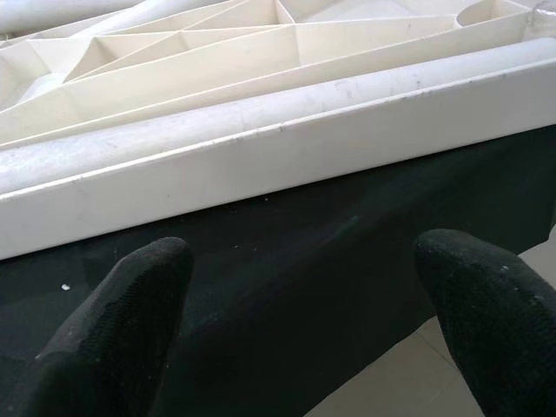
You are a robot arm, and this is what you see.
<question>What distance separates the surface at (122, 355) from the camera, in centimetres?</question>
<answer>About 6.2cm.</answer>
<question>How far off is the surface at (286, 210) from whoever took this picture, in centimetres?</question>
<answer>16.9cm.</answer>
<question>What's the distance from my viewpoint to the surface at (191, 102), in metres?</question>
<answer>Approximately 0.180m.</answer>
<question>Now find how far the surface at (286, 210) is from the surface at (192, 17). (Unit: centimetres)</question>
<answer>That's roughly 23.5cm.</answer>
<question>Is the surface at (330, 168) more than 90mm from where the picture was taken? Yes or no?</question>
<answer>yes</answer>
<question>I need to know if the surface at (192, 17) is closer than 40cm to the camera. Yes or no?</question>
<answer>yes</answer>
